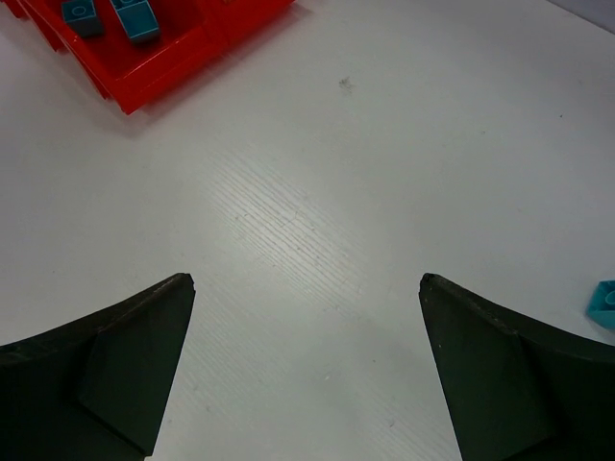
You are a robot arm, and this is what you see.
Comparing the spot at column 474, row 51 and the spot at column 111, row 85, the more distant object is the spot at column 474, row 51.
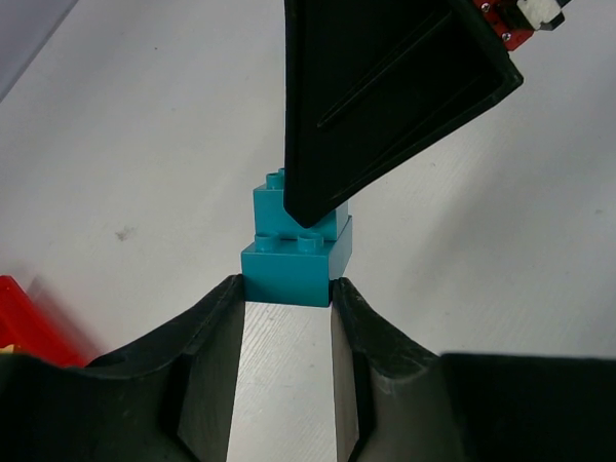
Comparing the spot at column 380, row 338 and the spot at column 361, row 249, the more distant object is the spot at column 361, row 249.
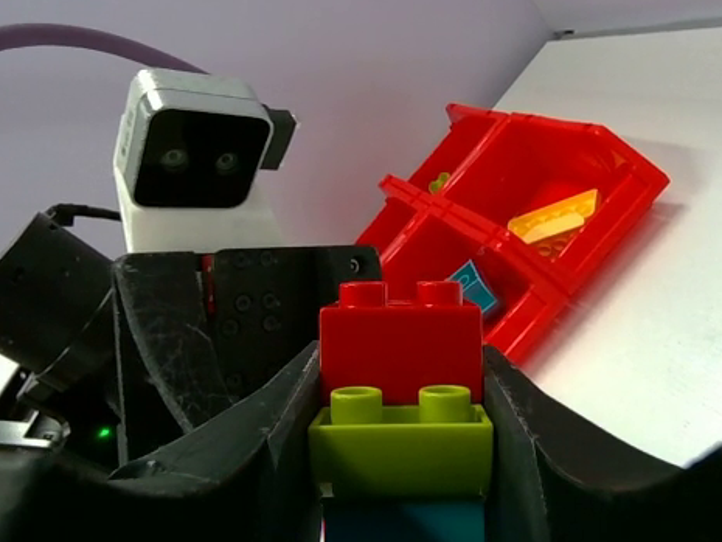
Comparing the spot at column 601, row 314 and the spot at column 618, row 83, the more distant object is the spot at column 618, row 83.
